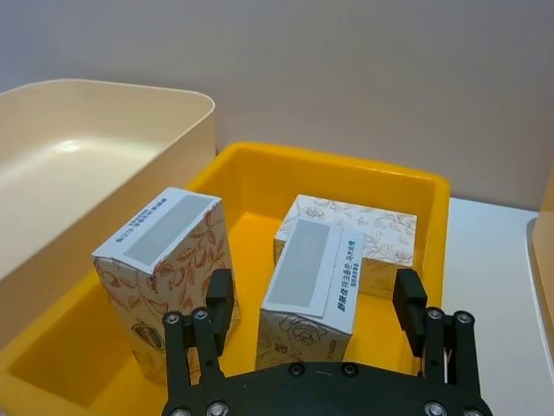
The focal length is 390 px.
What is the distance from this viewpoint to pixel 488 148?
1.159 feet

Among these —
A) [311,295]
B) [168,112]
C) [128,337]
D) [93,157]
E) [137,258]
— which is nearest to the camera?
[311,295]

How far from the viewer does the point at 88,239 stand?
0.815 feet

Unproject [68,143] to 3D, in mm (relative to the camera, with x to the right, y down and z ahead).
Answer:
(-256, -79, 485)

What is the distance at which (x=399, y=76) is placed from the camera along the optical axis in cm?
34.5

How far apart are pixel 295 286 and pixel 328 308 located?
0.02 metres

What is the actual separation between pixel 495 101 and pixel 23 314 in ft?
1.24

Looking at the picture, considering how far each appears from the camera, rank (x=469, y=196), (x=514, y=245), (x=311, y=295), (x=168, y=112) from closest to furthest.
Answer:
(x=311, y=295) → (x=514, y=245) → (x=469, y=196) → (x=168, y=112)

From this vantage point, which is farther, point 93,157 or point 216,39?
point 93,157

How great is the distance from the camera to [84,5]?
16.55 inches

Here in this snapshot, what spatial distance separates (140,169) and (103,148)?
22.6cm

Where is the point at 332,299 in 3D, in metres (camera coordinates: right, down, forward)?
(0.022, 0.035, 0.151)

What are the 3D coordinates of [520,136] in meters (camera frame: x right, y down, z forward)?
(0.217, -0.063, 0.337)

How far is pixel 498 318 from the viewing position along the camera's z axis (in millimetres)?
268

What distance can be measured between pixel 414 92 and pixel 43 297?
325 millimetres

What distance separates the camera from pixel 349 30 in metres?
0.34

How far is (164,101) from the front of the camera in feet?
1.42

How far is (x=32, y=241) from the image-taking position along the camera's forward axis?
350mm

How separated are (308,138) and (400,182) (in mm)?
146

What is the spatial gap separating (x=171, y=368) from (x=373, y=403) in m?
0.07

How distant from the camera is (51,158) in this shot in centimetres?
46.6

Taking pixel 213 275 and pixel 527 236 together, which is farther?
pixel 527 236

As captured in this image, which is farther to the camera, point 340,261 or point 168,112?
point 168,112
